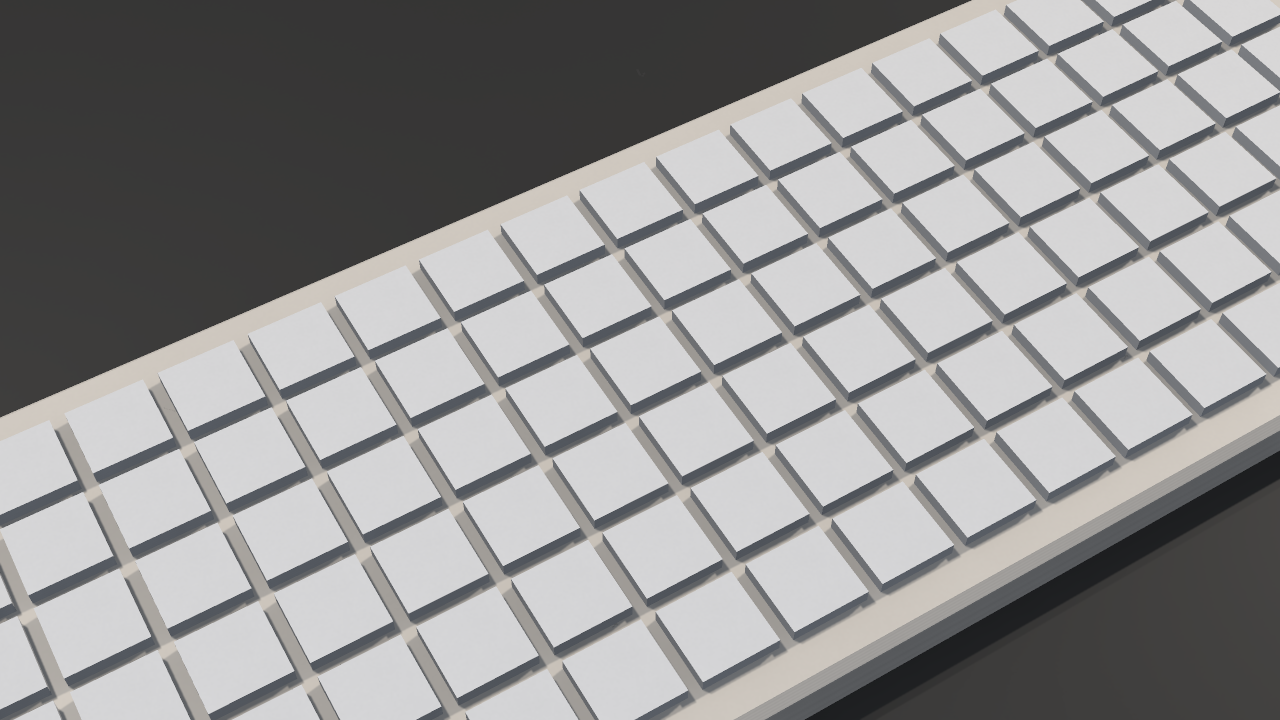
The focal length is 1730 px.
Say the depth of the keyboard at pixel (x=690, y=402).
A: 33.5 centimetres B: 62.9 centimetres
A

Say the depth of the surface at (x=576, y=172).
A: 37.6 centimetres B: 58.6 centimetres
A

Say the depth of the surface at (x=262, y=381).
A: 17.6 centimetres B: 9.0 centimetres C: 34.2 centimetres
C

